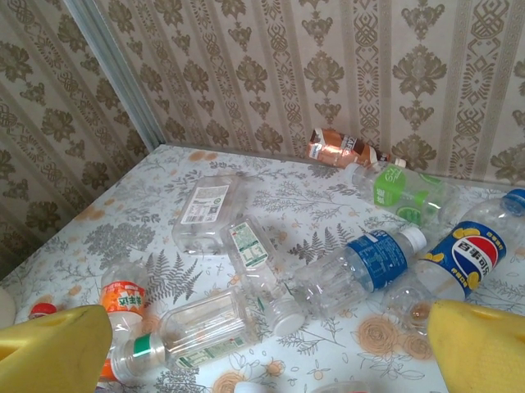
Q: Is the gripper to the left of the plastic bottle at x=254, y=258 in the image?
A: no
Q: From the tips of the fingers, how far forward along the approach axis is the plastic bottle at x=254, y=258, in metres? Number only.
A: 0.256
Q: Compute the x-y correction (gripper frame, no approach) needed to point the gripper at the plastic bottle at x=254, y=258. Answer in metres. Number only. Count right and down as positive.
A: (-0.012, 0.165)
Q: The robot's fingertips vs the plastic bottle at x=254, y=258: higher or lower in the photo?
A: lower
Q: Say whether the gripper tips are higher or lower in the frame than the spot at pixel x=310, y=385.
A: higher
